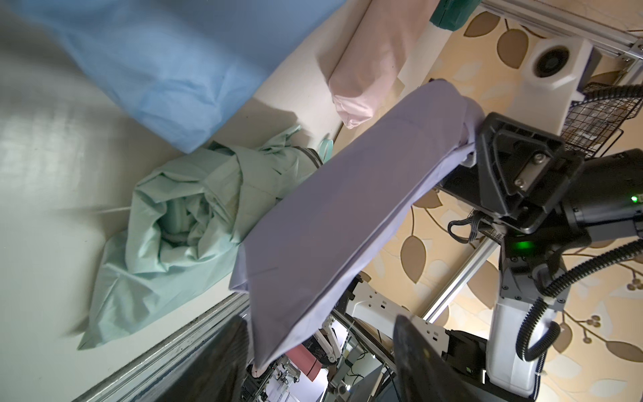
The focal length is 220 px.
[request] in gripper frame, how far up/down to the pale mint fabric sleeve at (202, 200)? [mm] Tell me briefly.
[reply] The gripper should go 40 mm up.
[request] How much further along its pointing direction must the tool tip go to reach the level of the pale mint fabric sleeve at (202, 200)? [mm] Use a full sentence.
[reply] Along the gripper's pointing direction, the pale mint fabric sleeve at (202, 200) lies ahead of the fingertips by 33 mm.
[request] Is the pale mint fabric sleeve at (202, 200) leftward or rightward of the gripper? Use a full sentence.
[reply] Relative to the gripper, the pale mint fabric sleeve at (202, 200) is on the left.
